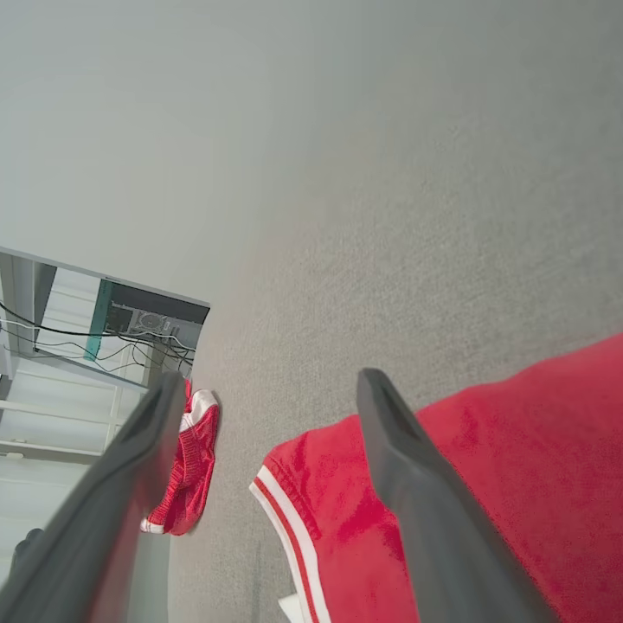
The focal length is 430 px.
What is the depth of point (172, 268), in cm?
99.8
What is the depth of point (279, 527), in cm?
21.7
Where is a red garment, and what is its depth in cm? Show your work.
Position in the image: (179, 511)
Edge pixels: (167, 532), (211, 392)
Apparent size = √((211 − 167)² + (532 − 392)²) = 147 px
Real size ≈ 15.3 cm
Depth = focal length × real size ÷ apparent size = 430 × 15.3 ÷ 147 = 44.8 cm
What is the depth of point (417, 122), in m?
0.239
